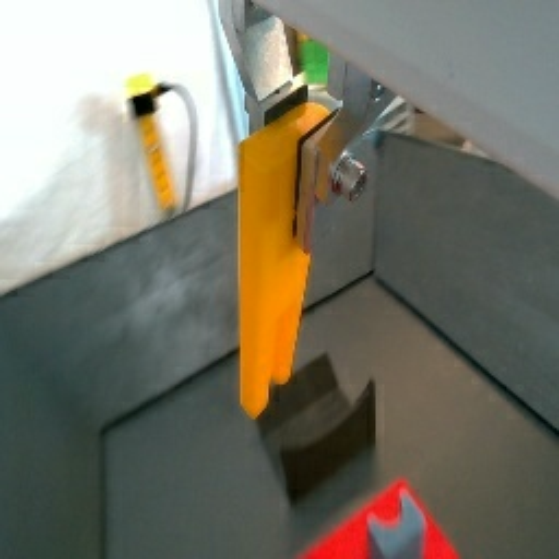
**Question:** depth of the surface at (381, 274)
**Answer:** 62.7 cm

**Question:** How far does the camera sit from the surface at (184, 413)?
**Answer:** 50.7 cm

**Question:** distance from camera to the surface at (315, 60)?
**Answer:** 130.6 cm

**Question:** Of the two, the surface at (127, 348) and the surface at (258, 92), which one is farther back?
**Answer:** The surface at (127, 348)

**Question:** Camera-to-surface at (512, 258) range?
**Answer:** 46.2 cm

**Question:** What depth would a depth sensor at the camera report for the surface at (472, 293)?
**Answer:** 48.9 cm

**Question:** distance from the surface at (127, 348) to the surface at (258, 92)?
**Answer:** 49.1 cm

